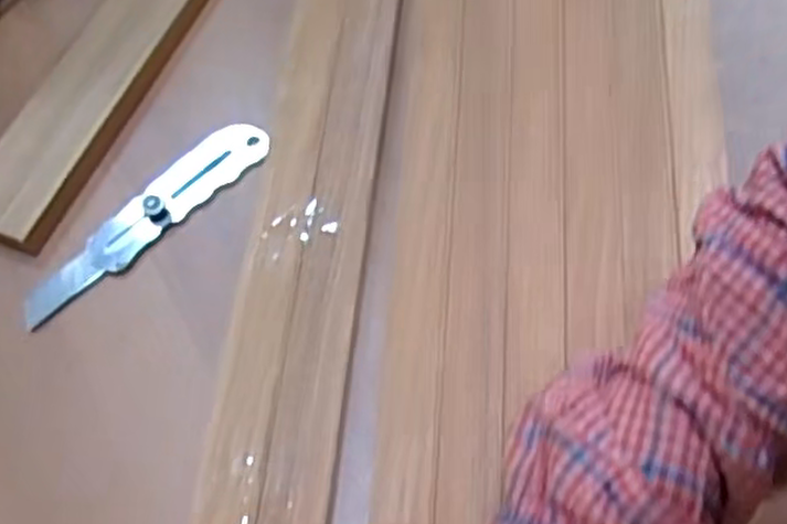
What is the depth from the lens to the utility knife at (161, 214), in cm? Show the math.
Edge pixels: (24, 322), (263, 129)
Physical size parallel to the image plane ≈ 17.5 cm
Size in pixels = sqrt((263 - 24)^2 + (322 - 129)^2) = 307 px
Focal length ≈ 800 px
Distance = focal length * physical size / size in pixels = 800 * 17.5 / 307 = 45.6 cm
